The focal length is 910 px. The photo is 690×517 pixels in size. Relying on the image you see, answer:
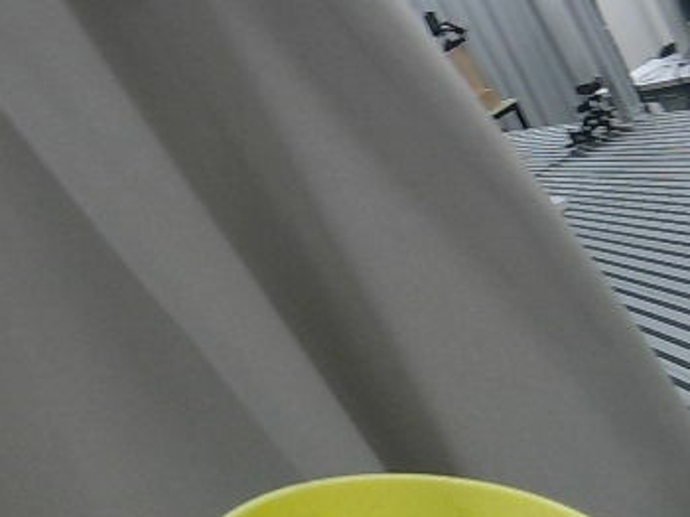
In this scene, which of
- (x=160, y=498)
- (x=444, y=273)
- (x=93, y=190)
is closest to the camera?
(x=93, y=190)

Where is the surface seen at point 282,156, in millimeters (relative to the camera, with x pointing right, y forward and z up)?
(-42, 622, 69)

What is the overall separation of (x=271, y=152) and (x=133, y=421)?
0.706 feet

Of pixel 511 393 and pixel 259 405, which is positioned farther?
pixel 511 393

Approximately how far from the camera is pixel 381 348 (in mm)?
636

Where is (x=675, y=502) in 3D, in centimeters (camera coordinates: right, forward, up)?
(22.5, 62.7, -16.6)

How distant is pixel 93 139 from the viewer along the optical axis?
0.549 metres

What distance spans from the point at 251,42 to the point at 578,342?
0.295m

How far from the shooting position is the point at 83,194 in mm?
540

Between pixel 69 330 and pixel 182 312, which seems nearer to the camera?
pixel 182 312

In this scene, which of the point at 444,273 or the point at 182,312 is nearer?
the point at 182,312

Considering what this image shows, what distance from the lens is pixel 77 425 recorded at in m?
0.655

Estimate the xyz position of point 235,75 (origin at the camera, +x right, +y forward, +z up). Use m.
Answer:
(-0.074, 0.621, 0.124)

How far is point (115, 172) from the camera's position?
550mm

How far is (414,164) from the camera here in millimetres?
595

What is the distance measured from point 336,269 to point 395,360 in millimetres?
75

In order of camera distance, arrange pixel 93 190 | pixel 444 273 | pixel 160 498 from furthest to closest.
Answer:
pixel 160 498, pixel 444 273, pixel 93 190

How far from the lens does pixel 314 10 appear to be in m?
0.573

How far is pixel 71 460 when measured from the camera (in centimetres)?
65.5

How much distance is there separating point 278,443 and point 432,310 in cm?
13.5

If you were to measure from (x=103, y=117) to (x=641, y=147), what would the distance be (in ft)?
4.174

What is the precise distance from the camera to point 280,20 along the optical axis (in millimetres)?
590

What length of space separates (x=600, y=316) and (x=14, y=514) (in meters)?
0.424
